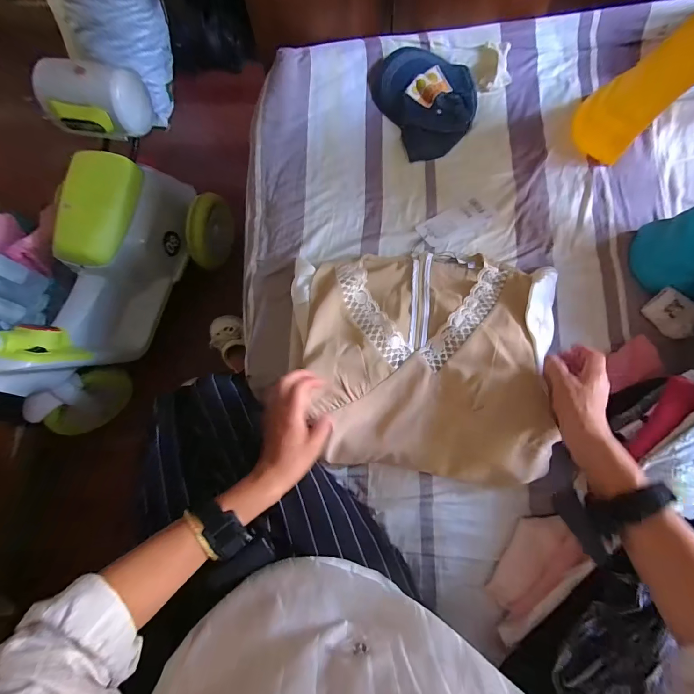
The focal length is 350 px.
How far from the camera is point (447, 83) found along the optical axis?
2.091 feet

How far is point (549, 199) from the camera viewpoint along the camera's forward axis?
599 mm

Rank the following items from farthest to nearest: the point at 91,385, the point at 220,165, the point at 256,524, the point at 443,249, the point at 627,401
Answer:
the point at 220,165
the point at 91,385
the point at 443,249
the point at 627,401
the point at 256,524

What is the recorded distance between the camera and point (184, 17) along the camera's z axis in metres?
1.197

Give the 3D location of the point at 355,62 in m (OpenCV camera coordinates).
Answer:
(0.015, -0.537, 0.664)

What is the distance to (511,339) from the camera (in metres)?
0.503

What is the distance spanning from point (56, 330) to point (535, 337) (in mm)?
925

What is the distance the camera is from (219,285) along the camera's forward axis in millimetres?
1106

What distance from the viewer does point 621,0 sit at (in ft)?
2.054

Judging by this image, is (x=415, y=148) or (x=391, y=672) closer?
(x=391, y=672)

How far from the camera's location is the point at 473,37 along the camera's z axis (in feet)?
2.212

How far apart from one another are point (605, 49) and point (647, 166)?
0.810ft

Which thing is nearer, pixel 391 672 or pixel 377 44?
pixel 391 672

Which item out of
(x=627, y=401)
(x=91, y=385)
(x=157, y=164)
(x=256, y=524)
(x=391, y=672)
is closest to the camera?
(x=391, y=672)

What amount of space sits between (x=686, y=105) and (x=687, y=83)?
0.202 metres

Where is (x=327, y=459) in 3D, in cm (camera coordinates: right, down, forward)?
(-2.7, 15.8, 49.6)

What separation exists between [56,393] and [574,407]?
102.0 centimetres

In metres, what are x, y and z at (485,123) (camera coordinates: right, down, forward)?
(0.247, -0.399, 0.627)

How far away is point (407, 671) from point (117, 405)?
97.6cm

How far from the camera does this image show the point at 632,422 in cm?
46.3

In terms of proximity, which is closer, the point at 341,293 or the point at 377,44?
the point at 341,293

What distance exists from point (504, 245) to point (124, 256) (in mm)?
852

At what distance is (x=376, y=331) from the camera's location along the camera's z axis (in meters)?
0.520
